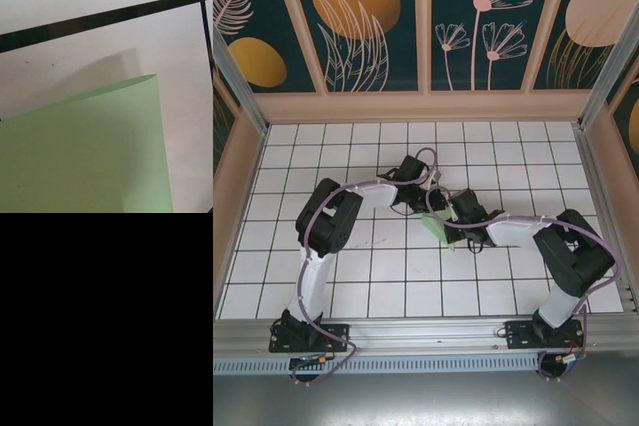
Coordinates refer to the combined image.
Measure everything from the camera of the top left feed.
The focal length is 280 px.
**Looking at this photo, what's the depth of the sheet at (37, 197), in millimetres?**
70 millimetres.

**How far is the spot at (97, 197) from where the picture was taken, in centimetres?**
8.2 centimetres.

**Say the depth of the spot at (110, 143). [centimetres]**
8.4 centimetres.

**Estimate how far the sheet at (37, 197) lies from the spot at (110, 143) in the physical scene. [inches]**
1.0 inches.

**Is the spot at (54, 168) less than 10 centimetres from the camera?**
Yes.

